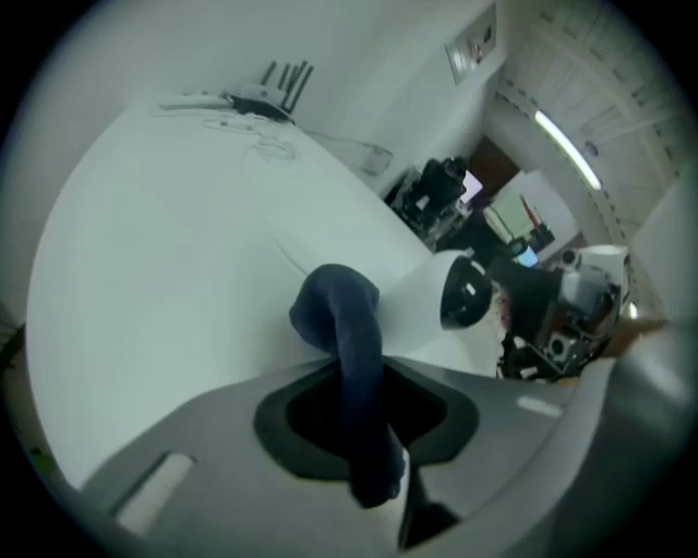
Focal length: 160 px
- I want to know how far the point at (371,179) is from the camera. In cm, please. Number only.
= 125.8
- Straight-line distance, the point at (371,329) to the dark blue cloth at (347,328)? In cm, please. Number only.
= 1.4
- Measure the straight-line distance from the point at (373,124) to the point at (286,307). In cm, please. Number only.
= 113.0
- Give me the depth of the dark blue cloth at (347,328). In cm, please. Number only.
= 9.5
- From the camera's point of view, is the point at (373,124) or the point at (359,370) farther away?
= point at (373,124)
- Tell me which of the point at (353,337) and the point at (486,170) is more distant from the lens.
= point at (486,170)
- Of the point at (286,307) and the point at (371,329), which lies nearer to the camera?
= point at (371,329)
- Next, the distance between the point at (359,370) and the point at (486,170). In cm, please. Number only.
= 456.5
